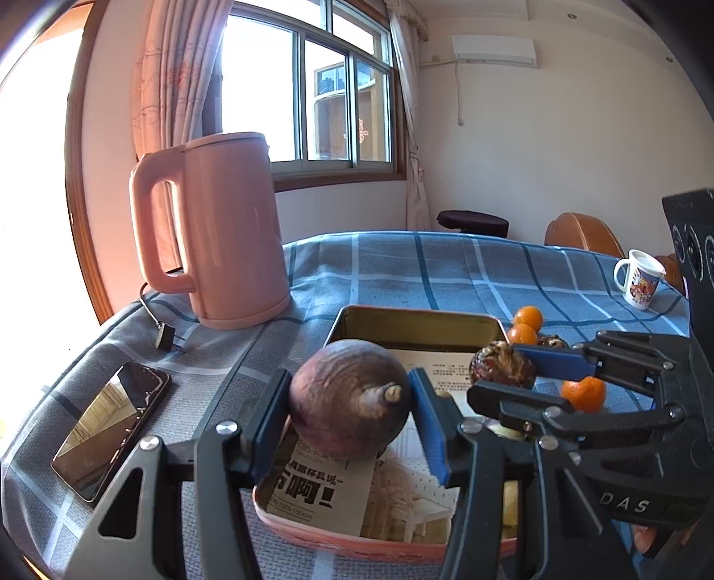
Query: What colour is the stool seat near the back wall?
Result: Dark brown or black
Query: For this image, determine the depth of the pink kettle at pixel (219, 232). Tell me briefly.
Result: The pink kettle at pixel (219, 232) has a depth from the camera of 10.6 inches.
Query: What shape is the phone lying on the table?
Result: It is a flat rectangle with rounded corners.
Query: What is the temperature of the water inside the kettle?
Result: Can't tell from the photo
